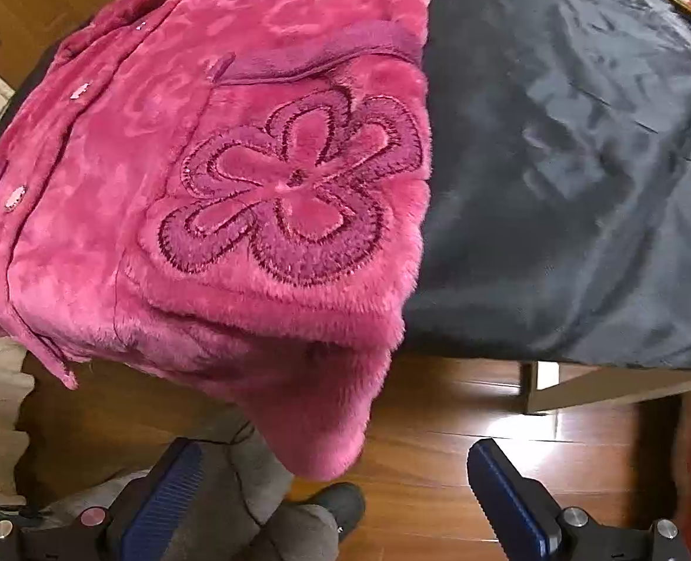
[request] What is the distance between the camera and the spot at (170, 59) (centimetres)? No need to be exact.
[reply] 17 centimetres, roughly.
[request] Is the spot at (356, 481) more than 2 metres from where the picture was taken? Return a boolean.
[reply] False
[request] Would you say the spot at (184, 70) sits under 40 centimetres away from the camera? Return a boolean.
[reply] True
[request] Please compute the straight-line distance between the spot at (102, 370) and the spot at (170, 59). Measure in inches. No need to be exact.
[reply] About 46 inches, straight-line.
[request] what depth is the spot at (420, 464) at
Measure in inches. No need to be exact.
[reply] About 30 inches.
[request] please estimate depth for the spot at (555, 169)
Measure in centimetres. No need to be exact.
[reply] It's roughly 14 centimetres from the lens.
